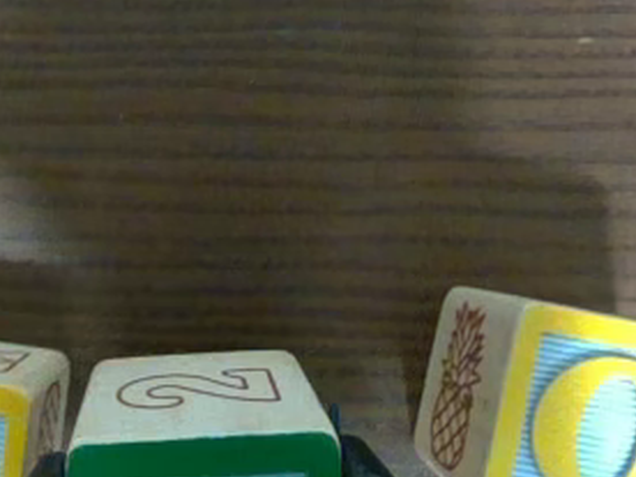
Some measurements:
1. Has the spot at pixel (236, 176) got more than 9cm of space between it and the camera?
Yes
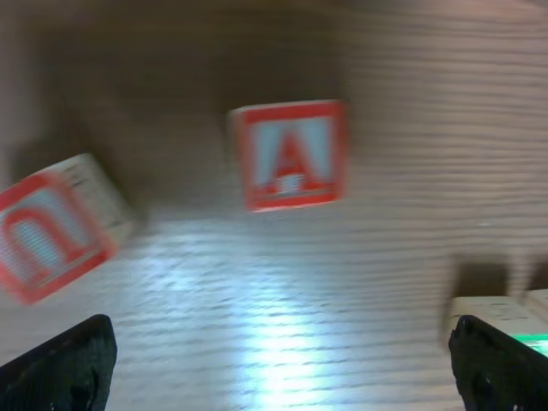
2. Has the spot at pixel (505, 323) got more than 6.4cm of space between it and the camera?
Yes
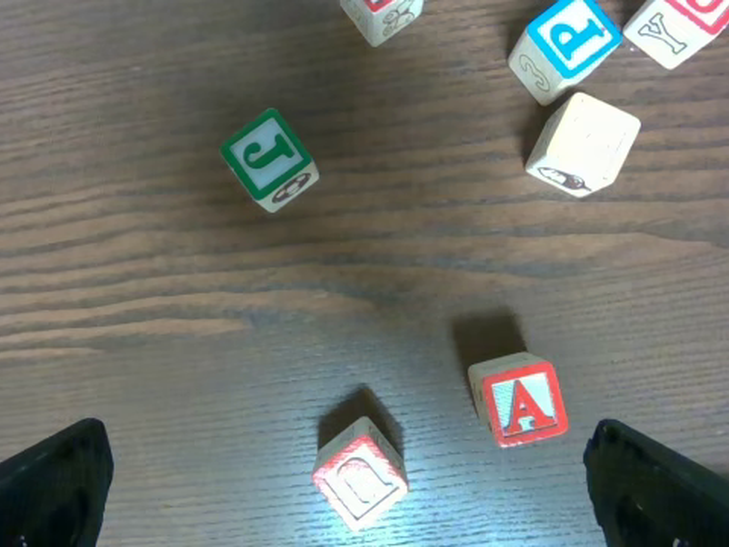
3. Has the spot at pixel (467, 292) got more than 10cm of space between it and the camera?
Yes
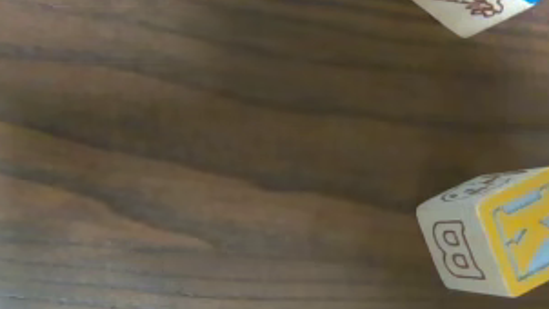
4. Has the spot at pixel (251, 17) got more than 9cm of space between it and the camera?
Yes
